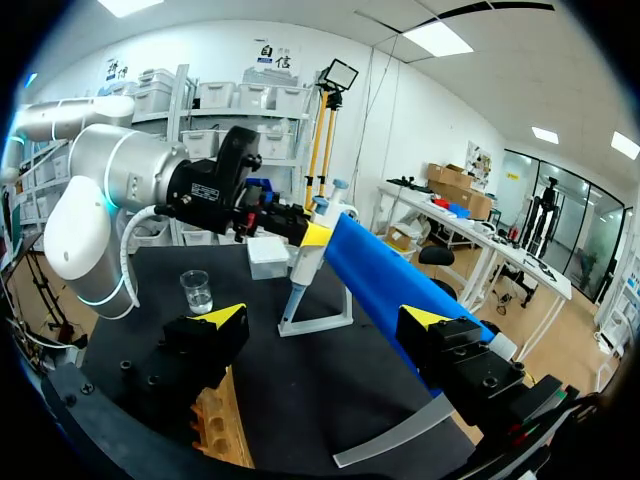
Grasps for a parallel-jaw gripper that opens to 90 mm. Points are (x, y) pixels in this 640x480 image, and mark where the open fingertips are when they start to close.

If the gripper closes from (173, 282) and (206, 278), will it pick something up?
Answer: No

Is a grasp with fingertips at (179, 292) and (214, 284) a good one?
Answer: Yes

